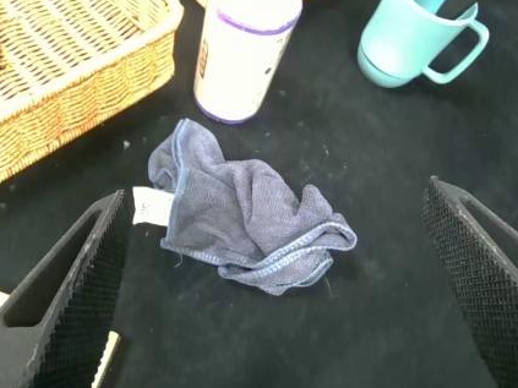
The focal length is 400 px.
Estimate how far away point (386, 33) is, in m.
0.36
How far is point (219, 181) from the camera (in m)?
0.28
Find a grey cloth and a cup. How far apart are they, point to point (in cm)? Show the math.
Grey cloth: at (243, 227), depth ≈ 27.9 cm
Cup: at (405, 36), depth ≈ 35.1 cm
Difference across the image ≈ 22.2 cm
Depth difference = 35.1 − 27.9 = 7.2 cm
Distance = √(difference across the image² + depth difference²) = √(22.2² + 7.2²) = 23.3 cm
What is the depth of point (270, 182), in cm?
27.6
